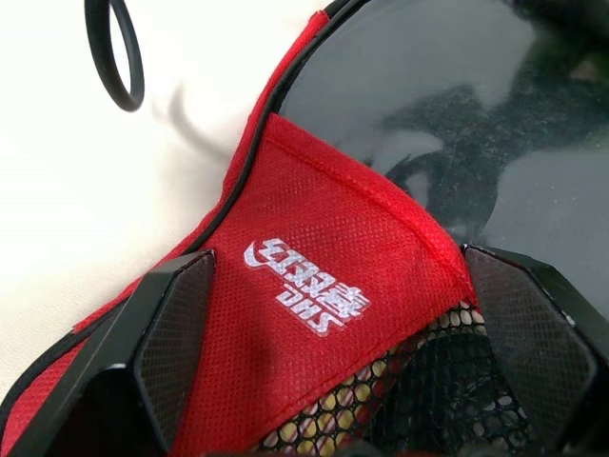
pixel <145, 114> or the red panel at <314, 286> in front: The red panel at <314, 286>.
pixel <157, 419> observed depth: 0.064 m.
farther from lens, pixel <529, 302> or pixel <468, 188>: Pixel <468, 188>.
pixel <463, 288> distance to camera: 0.097 m.
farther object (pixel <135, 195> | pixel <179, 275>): Pixel <135, 195>.
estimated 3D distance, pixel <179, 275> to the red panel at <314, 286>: 0.035 m.
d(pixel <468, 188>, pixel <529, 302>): 0.047 m.
